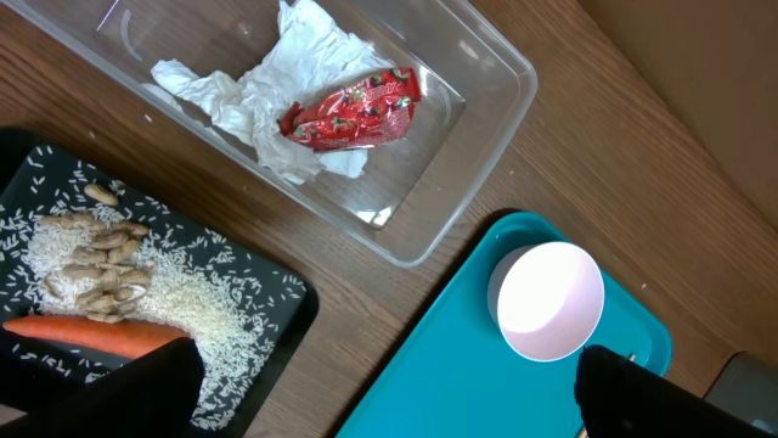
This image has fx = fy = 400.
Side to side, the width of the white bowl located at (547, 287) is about 12 cm.
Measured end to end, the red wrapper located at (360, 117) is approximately 11 cm.
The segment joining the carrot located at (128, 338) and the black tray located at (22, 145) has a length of 17 cm.
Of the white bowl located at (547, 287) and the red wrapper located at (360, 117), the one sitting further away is the white bowl.
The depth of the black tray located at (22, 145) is 30 cm.
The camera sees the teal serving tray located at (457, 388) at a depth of 43 cm.
